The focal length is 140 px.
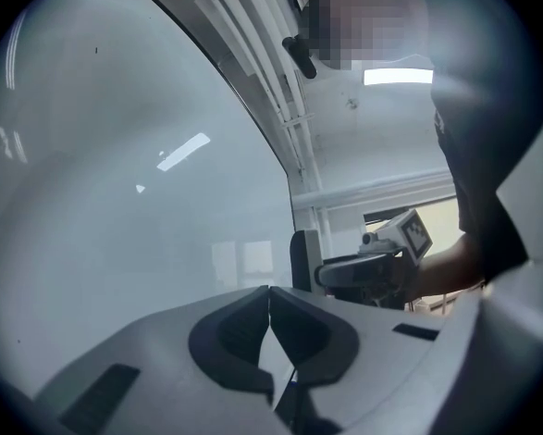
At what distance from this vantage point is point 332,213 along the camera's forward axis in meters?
2.339

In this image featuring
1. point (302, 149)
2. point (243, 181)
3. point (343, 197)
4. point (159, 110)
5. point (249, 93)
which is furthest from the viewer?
point (302, 149)

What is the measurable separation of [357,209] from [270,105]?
2205 mm

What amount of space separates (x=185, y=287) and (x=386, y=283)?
25.7cm

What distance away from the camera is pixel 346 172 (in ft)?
7.356

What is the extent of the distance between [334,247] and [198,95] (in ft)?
8.071

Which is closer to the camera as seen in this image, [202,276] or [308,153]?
[202,276]

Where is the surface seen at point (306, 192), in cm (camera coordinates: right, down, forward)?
(61.3, -44.4, 237.2)

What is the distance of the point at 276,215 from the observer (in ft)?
1.548

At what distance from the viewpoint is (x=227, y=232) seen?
0.220m

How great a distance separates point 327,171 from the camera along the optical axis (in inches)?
92.23

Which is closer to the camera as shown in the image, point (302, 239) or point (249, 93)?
point (302, 239)

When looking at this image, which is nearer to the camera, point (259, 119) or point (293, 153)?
point (259, 119)

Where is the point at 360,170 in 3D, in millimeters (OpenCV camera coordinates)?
(1577, -830, 2177)

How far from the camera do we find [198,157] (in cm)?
18.2

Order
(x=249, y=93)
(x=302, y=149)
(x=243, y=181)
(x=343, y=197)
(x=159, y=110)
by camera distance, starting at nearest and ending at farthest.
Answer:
1. (x=159, y=110)
2. (x=243, y=181)
3. (x=249, y=93)
4. (x=343, y=197)
5. (x=302, y=149)

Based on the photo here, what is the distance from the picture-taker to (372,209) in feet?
7.090

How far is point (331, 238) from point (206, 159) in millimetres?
2387

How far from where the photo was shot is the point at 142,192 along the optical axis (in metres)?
0.105

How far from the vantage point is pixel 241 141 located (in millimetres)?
325

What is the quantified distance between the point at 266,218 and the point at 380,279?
0.300 metres

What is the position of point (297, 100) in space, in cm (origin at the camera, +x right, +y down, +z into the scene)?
(28.9, -129.3, 126.3)

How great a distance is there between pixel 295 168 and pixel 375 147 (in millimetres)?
1660
